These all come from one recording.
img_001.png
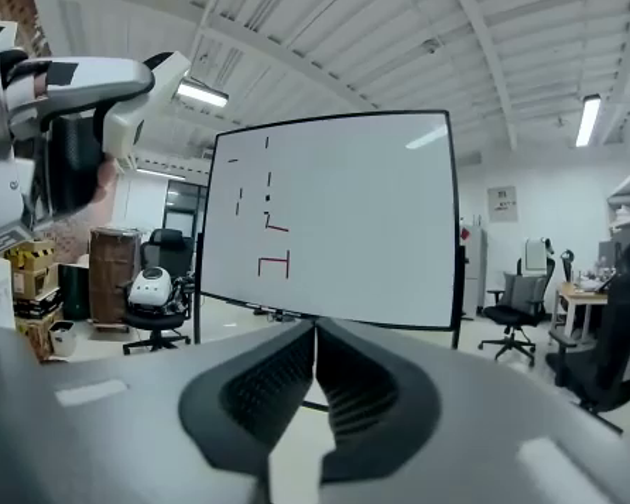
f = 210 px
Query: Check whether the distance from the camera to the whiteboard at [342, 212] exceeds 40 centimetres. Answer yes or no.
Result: yes
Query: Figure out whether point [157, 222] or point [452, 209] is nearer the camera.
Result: point [452, 209]
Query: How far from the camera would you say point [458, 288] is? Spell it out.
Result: seventy-three centimetres
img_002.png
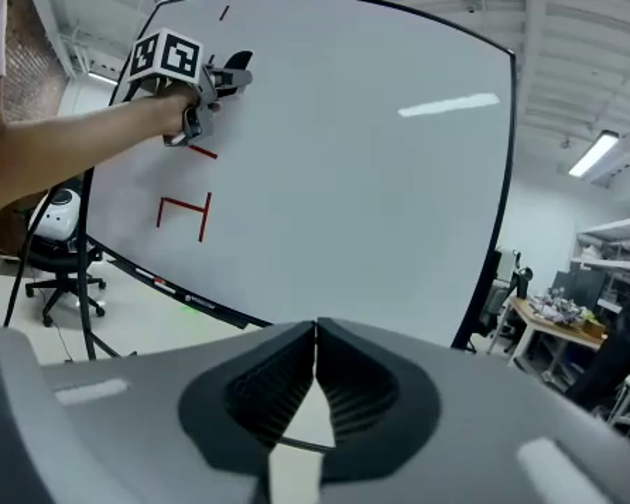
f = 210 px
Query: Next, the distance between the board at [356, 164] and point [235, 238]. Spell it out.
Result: thirty-two centimetres
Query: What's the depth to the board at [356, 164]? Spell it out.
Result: forty-one centimetres
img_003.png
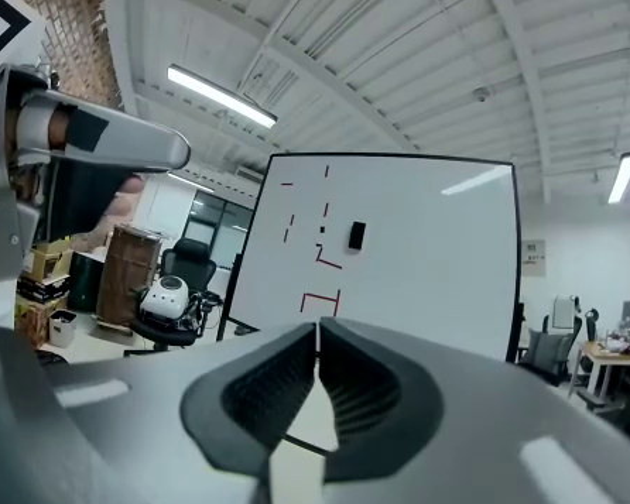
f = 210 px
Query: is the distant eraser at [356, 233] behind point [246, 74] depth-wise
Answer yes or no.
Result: no
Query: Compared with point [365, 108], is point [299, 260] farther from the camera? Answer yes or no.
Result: no
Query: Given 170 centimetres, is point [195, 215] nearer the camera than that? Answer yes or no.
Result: no
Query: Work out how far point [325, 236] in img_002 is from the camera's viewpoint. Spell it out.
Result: forty-five centimetres
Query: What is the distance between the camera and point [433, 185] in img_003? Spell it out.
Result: seventy-nine centimetres
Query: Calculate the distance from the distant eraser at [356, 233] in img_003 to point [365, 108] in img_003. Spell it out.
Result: one hundred seventy-eight centimetres
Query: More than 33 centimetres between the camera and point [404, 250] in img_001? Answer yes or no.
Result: yes
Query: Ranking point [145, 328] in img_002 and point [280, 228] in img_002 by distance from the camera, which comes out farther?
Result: point [145, 328] in img_002
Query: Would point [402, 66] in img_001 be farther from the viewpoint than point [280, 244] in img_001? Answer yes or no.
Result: yes
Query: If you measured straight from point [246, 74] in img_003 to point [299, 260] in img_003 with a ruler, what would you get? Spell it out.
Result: one hundred eighty-six centimetres
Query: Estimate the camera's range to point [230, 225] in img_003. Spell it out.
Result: four hundred twenty-nine centimetres
